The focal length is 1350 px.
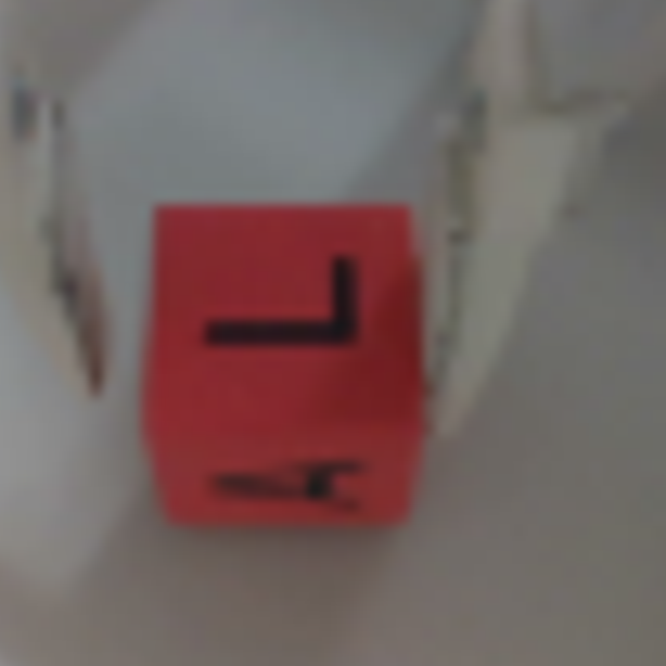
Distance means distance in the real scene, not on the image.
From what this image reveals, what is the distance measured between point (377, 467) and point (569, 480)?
31 millimetres

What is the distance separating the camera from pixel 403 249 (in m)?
0.20

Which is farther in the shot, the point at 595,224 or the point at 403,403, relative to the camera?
the point at 595,224

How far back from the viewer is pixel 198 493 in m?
0.21

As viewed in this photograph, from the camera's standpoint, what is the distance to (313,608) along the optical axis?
0.20 metres

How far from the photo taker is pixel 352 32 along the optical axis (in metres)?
0.25

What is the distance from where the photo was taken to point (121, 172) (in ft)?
0.76

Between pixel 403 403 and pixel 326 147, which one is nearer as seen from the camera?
pixel 403 403

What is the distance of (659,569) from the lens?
203 mm

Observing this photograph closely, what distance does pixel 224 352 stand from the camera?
0.19 meters

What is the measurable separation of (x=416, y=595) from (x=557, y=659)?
0.02m

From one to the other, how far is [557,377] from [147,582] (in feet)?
0.24

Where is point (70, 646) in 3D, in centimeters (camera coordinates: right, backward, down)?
(-3.8, -19.3, 4.5)

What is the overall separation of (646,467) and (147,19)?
0.12 m

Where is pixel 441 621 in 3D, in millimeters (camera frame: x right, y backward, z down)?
(16, -198, 42)

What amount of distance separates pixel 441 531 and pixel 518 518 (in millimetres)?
12

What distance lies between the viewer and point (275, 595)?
0.651 ft

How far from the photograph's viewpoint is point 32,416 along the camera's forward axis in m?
0.21

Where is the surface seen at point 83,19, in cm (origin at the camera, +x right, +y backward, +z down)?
(-4.6, -24.8, -5.8)

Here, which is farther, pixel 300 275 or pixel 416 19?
pixel 416 19
